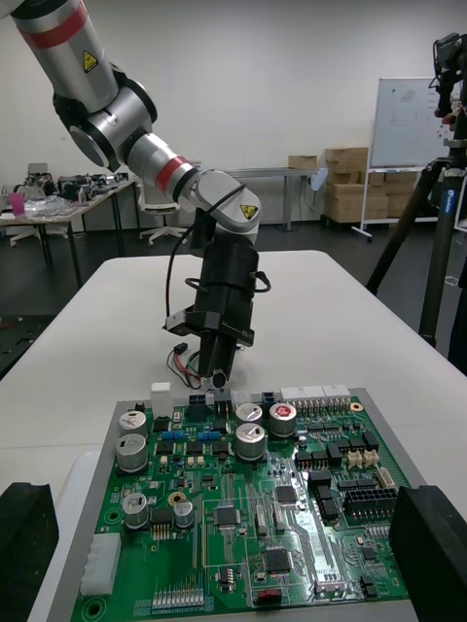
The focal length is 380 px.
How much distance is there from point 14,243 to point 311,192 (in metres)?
3.882

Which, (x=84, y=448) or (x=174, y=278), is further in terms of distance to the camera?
(x=174, y=278)

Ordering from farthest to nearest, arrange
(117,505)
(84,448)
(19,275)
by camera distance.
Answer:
(19,275) > (84,448) > (117,505)

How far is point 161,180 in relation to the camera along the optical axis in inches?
24.94

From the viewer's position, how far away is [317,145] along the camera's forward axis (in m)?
4.806

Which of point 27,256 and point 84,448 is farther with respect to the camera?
point 27,256

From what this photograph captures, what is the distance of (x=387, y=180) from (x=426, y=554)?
17.285ft

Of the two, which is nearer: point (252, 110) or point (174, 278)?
point (174, 278)

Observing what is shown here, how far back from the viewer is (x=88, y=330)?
2.476ft

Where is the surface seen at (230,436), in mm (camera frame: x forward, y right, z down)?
(253, 1, 83)

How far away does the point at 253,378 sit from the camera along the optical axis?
1.910ft

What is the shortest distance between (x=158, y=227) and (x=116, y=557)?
199.02 inches

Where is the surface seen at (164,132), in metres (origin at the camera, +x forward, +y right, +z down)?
(4.664, -0.773, -2.204)

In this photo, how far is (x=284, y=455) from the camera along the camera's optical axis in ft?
0.775

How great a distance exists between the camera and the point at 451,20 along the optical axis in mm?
4416

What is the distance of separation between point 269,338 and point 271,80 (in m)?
4.740

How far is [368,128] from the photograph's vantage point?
15.605ft

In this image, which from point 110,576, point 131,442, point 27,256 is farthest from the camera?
point 27,256

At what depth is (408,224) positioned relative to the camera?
1141 mm

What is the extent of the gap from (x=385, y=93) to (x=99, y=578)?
15.726 ft

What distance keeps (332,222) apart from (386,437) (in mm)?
5346

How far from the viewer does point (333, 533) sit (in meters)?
0.189

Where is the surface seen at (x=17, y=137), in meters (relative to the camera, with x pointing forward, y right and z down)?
(4.589, -2.559, -2.122)
